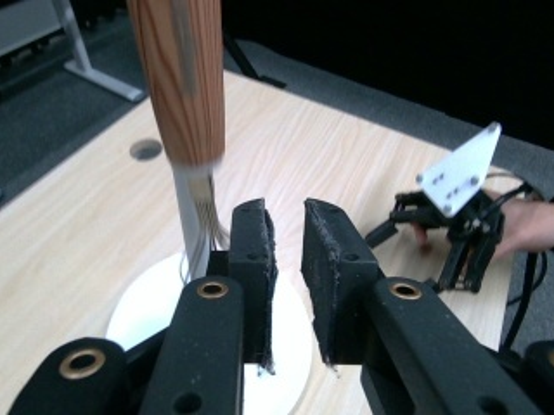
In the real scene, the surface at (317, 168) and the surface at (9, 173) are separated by 137 cm, point to point.
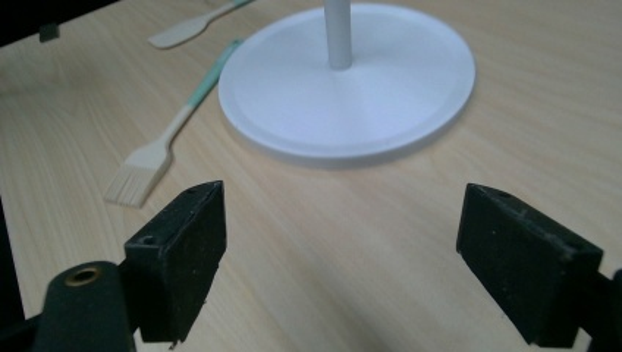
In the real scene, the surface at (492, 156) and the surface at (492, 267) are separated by 15 cm, point to point.
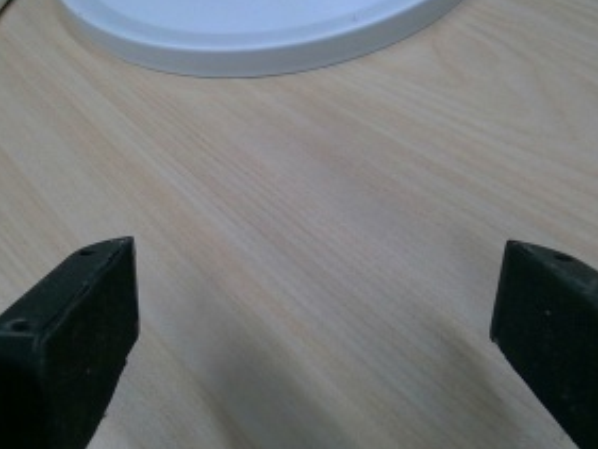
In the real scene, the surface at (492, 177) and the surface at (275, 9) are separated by 10 cm, point to point.
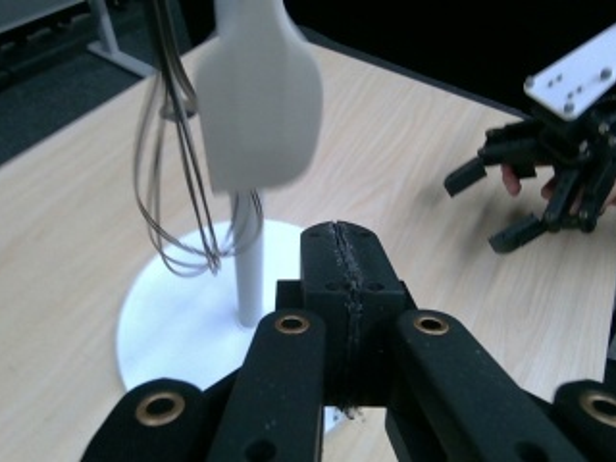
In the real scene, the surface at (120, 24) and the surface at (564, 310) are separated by 228 cm, point to point.
